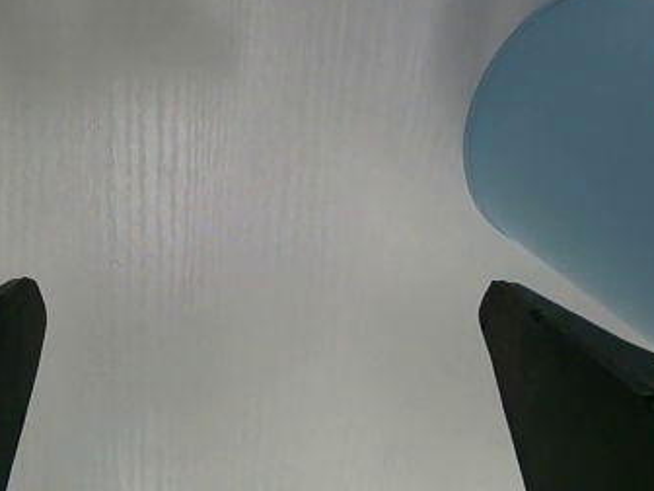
Q1. Need depth of the surface at (261, 211) from the camera. Give it in millimetres.
A1. 261 mm.

Q2. Between the surface at (431, 476) and the surface at (376, 147), which is further from where the shot was taken?
A2. The surface at (431, 476).

Q3. Depth difference? the surface at (460, 178) vs. the surface at (565, 131). Give it in millimetres.
A3. 51 mm.

Q4. How far does the camera sit from the surface at (538, 164) (millimetres)?
A4. 245 mm.

Q5. how far away is the surface at (446, 117) from the camera in this shot
Give it in millimetres.
A5. 272 mm.

Q6. What is the distance between the surface at (460, 178) and the surface at (565, 131), measured point to point (millimetres)?
A6. 57 mm.

